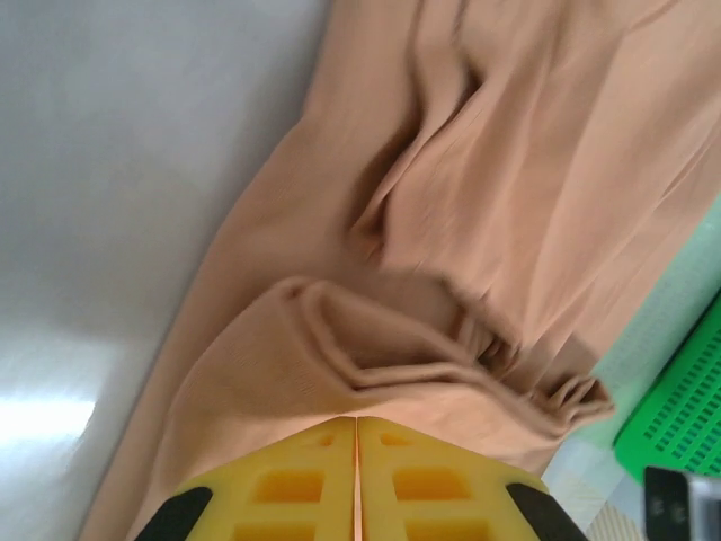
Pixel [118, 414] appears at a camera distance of 9 cm.
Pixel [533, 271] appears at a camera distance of 13 cm.
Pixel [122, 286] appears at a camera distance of 8 cm.
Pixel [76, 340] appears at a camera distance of 8 cm.
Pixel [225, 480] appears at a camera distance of 7 cm.
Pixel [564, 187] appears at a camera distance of 12 cm.
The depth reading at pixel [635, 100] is 14 cm.
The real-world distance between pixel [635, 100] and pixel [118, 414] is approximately 17 cm.
